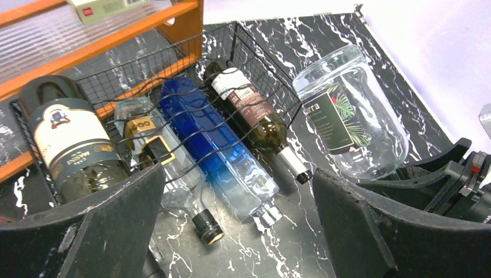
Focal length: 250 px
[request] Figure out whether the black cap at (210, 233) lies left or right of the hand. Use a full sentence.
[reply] In the photo, the black cap at (210, 233) is found to the left of the gripper.
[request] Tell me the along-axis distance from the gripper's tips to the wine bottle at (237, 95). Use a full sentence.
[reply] In the pointing direction, the distance still to close between the jaws and the wine bottle at (237, 95) is 28.0 cm.
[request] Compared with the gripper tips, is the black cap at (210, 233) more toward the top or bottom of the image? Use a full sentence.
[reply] The black cap at (210, 233) is closer to the bottom edge than the gripper tips.
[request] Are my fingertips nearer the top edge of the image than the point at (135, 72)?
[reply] No.
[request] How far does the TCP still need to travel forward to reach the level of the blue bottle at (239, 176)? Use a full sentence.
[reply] Along the gripper's pointing direction, the blue bottle at (239, 176) lies ahead of the fingertips by 12.7 cm.
